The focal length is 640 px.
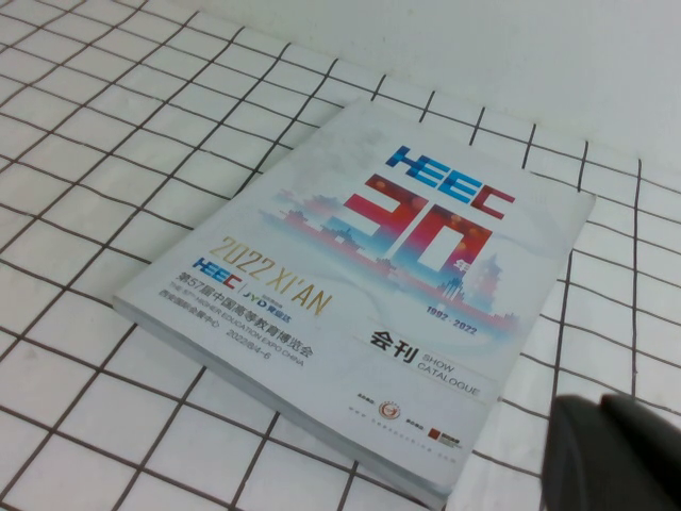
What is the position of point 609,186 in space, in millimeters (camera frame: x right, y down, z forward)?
(222, -68, 533)

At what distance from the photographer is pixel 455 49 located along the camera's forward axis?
1.833 feet

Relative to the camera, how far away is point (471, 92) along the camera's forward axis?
0.579m

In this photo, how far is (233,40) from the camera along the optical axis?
59.7cm

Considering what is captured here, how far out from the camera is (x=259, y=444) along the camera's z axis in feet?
1.073

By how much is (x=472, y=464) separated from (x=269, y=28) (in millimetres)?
446

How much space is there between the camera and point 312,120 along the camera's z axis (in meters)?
0.534

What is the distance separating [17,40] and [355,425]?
435 millimetres

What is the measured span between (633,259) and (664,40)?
168 mm

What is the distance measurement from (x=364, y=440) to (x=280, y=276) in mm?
112

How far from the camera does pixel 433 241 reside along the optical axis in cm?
44.1

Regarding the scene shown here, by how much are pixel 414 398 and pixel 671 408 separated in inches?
6.43

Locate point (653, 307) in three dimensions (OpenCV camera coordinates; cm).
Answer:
(21.6, 2.6, 44.6)

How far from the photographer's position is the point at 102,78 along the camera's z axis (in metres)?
0.523

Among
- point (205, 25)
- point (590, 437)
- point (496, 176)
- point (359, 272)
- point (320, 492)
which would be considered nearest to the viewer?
point (590, 437)

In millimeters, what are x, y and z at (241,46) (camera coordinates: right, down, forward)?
(-89, -204, 593)

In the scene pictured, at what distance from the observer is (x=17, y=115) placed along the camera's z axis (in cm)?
47.4

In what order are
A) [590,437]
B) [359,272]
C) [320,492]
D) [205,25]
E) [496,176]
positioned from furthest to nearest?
[205,25], [496,176], [359,272], [320,492], [590,437]

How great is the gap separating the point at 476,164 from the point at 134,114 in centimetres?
26.9

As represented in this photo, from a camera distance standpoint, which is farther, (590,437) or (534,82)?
(534,82)

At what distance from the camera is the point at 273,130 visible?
516mm

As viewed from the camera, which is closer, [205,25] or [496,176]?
[496,176]
